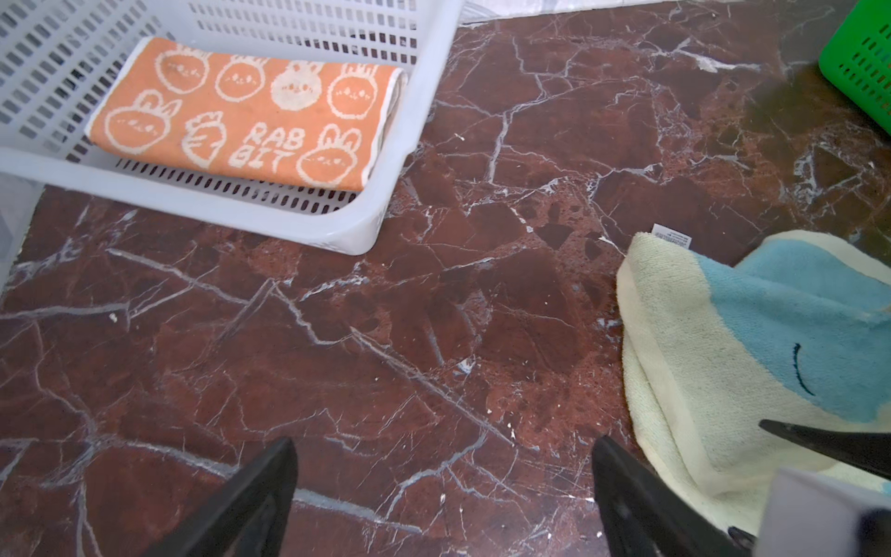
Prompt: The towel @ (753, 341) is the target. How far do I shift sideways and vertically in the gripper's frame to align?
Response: 19.8 cm to the right, 3.5 cm down.

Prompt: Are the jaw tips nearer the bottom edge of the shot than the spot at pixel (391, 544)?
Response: No.

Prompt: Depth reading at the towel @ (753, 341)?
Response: Approx. 19.8 cm.

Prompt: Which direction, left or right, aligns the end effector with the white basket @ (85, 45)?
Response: Left.

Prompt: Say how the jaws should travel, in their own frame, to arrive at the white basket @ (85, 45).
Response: 31.6 cm to the left, 13.6 cm up, 27.8 cm forward.

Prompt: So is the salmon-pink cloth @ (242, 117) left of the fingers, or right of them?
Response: Left.

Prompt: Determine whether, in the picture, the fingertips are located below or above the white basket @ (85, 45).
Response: Below.

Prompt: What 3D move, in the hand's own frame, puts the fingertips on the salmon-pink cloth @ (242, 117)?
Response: 18.1 cm to the left, 8.2 cm up, 25.9 cm forward.

